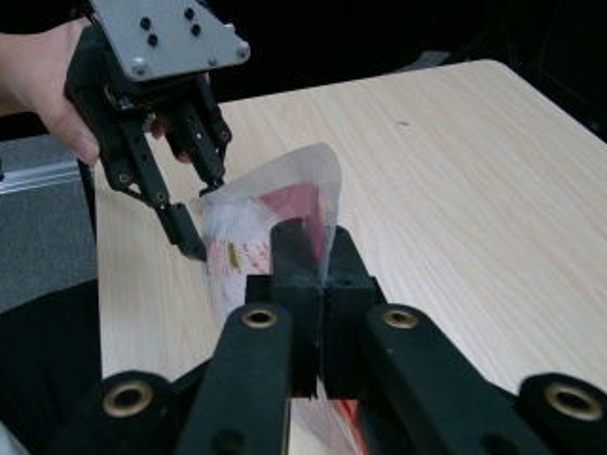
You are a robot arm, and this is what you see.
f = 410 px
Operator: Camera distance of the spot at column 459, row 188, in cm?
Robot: The depth is 45.9 centimetres.
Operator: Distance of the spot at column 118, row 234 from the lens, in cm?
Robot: It's roughly 39.5 centimetres from the lens.
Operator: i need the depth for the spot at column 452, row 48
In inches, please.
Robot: I'd say 58.1 inches.
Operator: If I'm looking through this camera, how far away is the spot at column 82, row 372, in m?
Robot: It's 0.376 metres away.
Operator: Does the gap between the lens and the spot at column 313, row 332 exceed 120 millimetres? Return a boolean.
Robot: false
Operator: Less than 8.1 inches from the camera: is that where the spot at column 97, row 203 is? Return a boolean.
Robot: false
